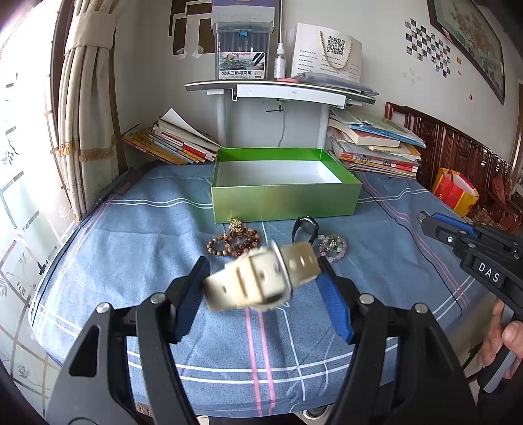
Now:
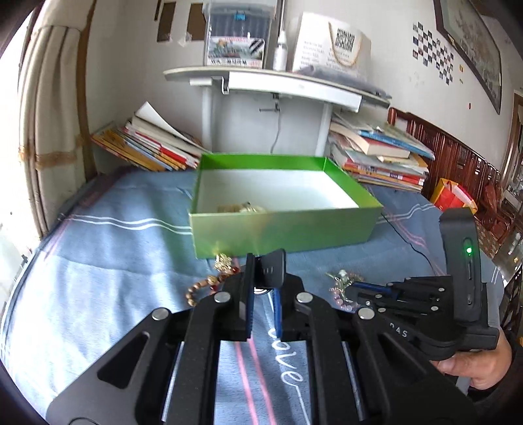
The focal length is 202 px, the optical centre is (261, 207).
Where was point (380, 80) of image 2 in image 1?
[373, 79]
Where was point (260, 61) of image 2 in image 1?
[262, 71]
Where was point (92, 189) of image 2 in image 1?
[125, 180]
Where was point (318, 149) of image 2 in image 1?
[319, 142]
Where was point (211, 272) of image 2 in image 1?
[226, 232]
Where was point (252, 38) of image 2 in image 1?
[254, 52]
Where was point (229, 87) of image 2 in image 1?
[238, 95]
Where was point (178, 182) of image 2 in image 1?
[199, 172]
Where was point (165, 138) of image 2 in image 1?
[187, 137]
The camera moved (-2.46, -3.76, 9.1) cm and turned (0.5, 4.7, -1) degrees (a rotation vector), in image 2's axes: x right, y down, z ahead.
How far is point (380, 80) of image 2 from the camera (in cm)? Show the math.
In image 1: (373, 79)
Lens distortion: too large to triangulate
Depth ≈ 54.4 cm
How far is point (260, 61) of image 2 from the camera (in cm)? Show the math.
In image 1: (262, 71)
Lens distortion: too large to triangulate
Depth ≈ 36.0 cm
